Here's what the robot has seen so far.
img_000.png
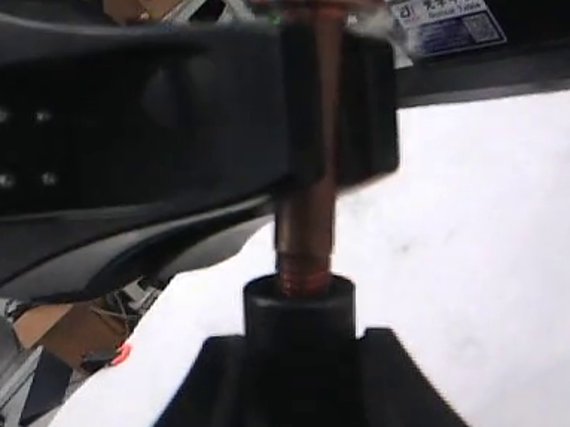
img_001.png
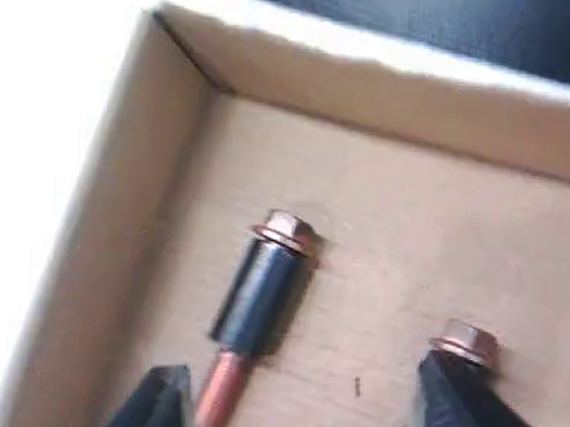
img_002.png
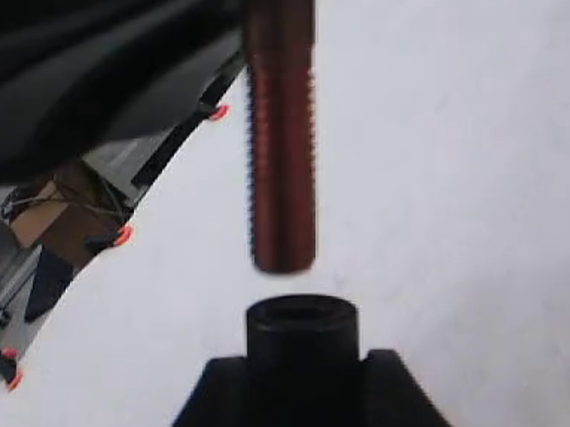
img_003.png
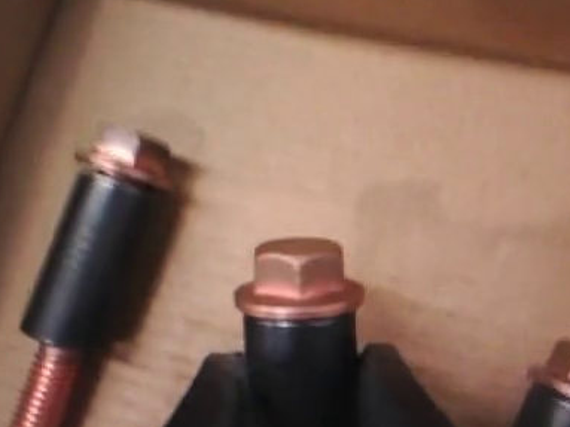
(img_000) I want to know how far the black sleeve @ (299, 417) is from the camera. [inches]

4.2 in

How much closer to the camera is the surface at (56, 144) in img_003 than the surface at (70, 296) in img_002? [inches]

19.8 in

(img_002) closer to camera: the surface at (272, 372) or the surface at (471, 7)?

the surface at (272, 372)

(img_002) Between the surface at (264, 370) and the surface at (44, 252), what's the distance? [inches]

111.9 in

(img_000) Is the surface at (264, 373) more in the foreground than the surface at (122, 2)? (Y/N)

Y

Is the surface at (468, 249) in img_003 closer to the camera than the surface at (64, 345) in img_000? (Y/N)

Y

